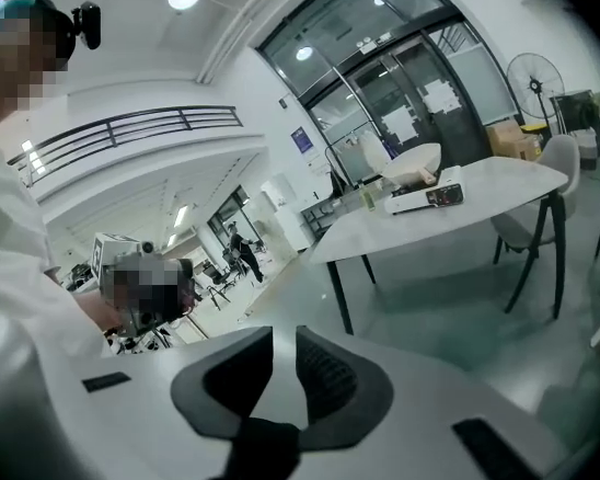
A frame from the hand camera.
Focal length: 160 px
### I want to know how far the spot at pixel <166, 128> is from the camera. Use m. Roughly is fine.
1.9 m

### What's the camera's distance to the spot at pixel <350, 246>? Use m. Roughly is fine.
0.7 m

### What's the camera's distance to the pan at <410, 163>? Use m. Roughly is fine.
0.7 m

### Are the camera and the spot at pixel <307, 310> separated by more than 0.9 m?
Yes

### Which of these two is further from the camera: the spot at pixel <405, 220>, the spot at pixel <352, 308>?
The spot at pixel <352, 308>

